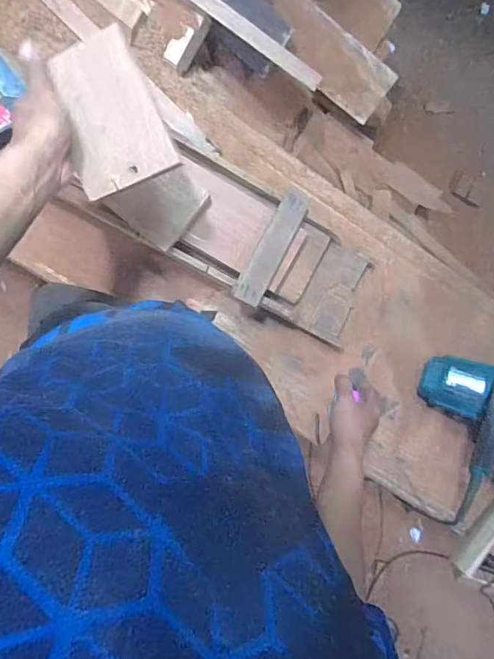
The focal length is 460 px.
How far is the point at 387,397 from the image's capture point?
84.7 cm

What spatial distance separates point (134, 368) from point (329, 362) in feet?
1.77

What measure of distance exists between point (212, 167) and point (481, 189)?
1.40 metres

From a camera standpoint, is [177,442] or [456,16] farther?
[456,16]

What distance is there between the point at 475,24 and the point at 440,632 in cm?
225.4

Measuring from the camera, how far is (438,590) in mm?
1678

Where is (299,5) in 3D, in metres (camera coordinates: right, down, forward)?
(0.100, -0.622, 0.875)

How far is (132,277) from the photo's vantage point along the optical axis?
0.80 metres

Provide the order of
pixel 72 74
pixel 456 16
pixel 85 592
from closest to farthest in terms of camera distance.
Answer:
1. pixel 85 592
2. pixel 72 74
3. pixel 456 16

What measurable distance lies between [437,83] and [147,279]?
4.787 feet

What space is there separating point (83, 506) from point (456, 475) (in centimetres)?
83.8

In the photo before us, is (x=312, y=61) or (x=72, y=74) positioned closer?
(x=72, y=74)

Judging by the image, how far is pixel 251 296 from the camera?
709 mm

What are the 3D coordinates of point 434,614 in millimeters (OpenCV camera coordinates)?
(693, 1055, 1688)

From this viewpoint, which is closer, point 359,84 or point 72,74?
point 72,74

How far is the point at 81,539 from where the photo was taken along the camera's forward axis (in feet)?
0.62

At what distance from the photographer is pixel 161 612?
18.6cm

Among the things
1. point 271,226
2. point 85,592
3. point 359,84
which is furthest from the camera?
point 359,84

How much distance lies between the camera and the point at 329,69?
0.92 m

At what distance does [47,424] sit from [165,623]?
4.29 inches

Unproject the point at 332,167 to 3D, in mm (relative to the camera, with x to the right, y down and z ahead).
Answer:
(188, -357, 1003)

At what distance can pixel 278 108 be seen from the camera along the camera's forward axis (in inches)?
36.93

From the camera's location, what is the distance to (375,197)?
1.06 m
